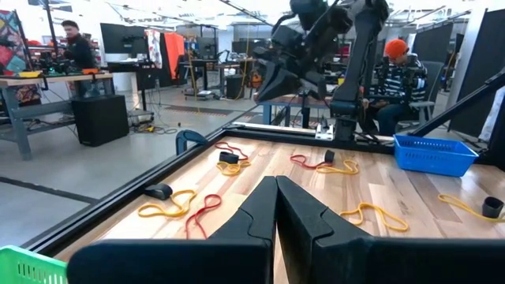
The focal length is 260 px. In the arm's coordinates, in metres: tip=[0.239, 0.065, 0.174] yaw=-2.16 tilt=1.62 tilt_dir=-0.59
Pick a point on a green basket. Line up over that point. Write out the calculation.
Green basket: at (27, 267)
Spot straight below the gripper: below the image
Error right in the image ≈ -0.233 m
Error up in the image ≈ 0.102 m
Image right, in the arm's axes = (cos(yaw), sin(yaw)) = (cos(-2.16), sin(-2.16)) = (-0.556, -0.831)
Image up, in the arm's axes = (-sin(yaw), cos(yaw)) = (0.831, -0.556)
Move = error right × image right + error up × image up = -0.233 × (-0.556, -0.831) + 0.102 × (0.831, -0.556) = (0.214, 0.137) m
Goal = tip + move = (0.239, 0.065) + (0.214, 0.137) = (0.453, 0.202) m
Length of the move = √(0.214² + 0.137²) = 0.254 m
Lined up already (within 0.02 m)? 0.254 ≥ 0.02, so no
